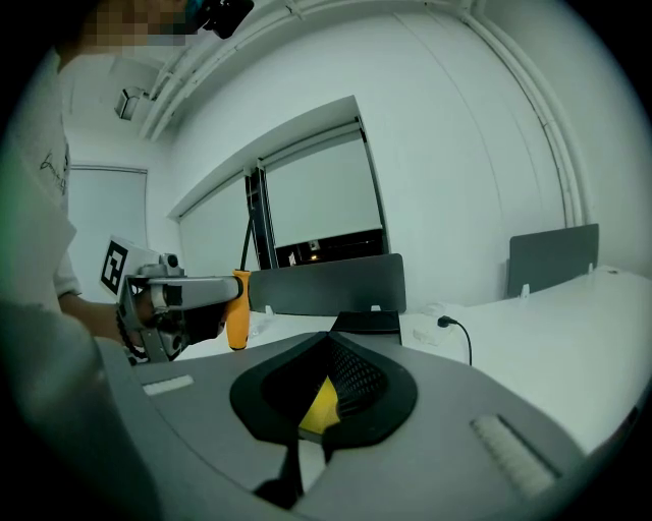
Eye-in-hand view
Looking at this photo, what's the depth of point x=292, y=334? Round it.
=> About 57 centimeters.
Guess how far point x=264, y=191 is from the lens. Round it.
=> About 100 centimeters.
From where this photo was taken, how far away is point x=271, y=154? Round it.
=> About 92 centimeters.
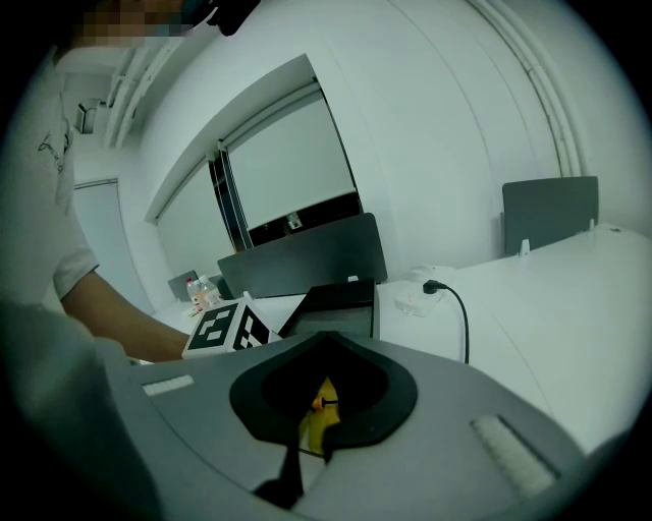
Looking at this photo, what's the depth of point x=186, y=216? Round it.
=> About 102 centimeters.
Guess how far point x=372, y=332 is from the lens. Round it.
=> About 25 centimeters.
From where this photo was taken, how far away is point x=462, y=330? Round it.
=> About 24 centimeters.
